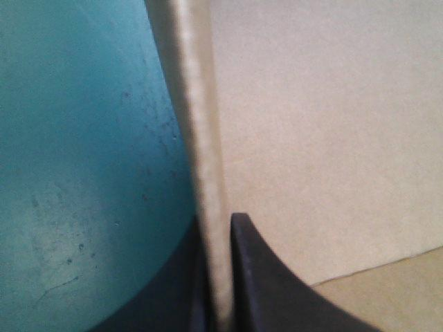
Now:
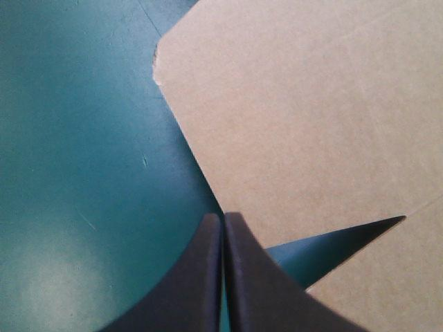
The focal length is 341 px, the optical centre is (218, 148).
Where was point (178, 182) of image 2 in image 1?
out of view
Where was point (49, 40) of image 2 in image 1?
[36, 314]
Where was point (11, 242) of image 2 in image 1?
out of view
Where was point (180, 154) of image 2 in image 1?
out of view
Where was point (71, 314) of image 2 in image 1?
out of view
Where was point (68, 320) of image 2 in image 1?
out of view
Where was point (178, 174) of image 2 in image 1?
out of view
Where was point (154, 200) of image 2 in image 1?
out of view
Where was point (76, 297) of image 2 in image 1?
out of view
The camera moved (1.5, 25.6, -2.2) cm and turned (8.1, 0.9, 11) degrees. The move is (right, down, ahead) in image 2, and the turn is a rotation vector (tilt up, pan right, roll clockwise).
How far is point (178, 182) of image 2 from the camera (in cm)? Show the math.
Same point in image 1: out of view, so can't triangulate
Depth: about 24.0 cm
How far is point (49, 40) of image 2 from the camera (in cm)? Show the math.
Same point in image 1: (36, 314)
Lens distortion: small
Corrected for the turn = (36, 314) rotated by (-8.1, -0.9, -11) degrees = (55, 417)
Shift in y = 417 - 40 = 377 px
Pixels from centre = 417 - 148 = 269 px
Depth = (focal length * move down - pixels from centre * move ahead) / shift = (341 * 25.6 - 269 * (-2.2)) / 377 = (8729.6 - (-591.8)) / 377 = 9321.4 / 377 = 24.7 cm
